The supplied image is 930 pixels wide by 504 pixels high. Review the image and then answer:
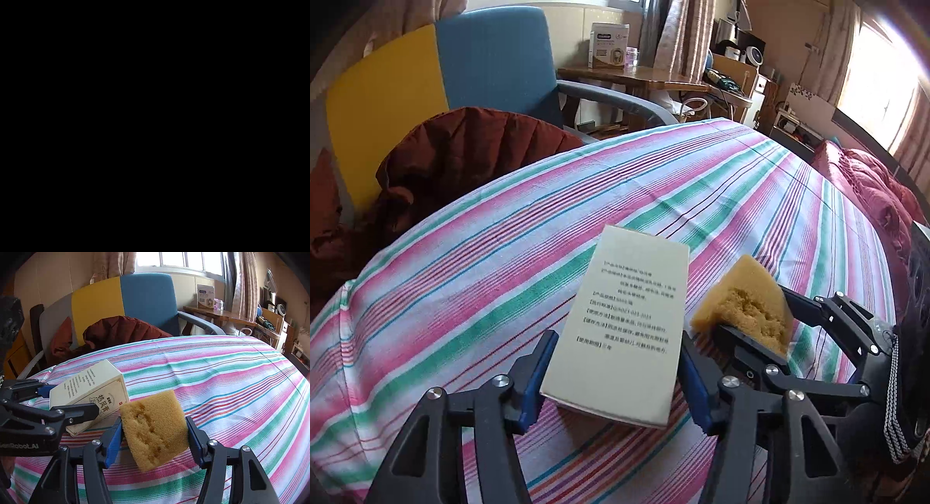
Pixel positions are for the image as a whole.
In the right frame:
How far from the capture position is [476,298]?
150mm

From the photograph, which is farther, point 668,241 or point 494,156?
point 494,156

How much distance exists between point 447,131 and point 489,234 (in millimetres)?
245

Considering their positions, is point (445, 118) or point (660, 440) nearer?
point (660, 440)

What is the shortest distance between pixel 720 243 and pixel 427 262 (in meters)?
0.26

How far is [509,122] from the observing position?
0.31 m

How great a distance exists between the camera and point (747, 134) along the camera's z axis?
0.44 meters

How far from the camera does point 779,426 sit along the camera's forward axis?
0.06 m

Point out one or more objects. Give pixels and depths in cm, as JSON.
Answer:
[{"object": "striped worktop", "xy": [484, 271], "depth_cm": 16.3}, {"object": "cream box", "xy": [624, 330], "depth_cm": 9.6}]

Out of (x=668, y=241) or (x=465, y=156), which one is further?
(x=465, y=156)

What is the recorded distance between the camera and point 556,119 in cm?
70.4

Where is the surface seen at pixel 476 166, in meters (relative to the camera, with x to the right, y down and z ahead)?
(-0.220, -0.166, 0.310)

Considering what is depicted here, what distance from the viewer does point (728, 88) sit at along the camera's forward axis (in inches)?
44.04

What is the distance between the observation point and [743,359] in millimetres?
108

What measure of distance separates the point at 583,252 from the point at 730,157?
311 millimetres

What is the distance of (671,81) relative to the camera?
66.3 cm

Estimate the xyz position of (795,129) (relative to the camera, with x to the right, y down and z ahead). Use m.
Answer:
(1.875, -1.453, 1.596)

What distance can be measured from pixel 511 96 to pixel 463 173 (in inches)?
17.76
